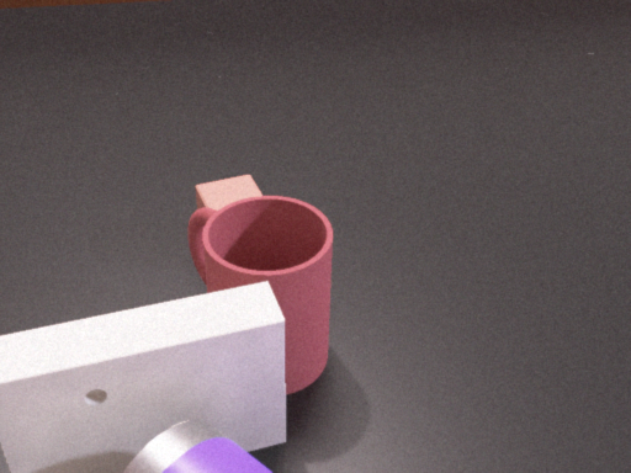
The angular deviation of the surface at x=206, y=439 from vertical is 60 degrees.
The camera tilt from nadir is 52 degrees.
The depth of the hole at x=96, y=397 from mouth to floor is 0.6 cm.
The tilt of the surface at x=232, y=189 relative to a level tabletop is 0 degrees.
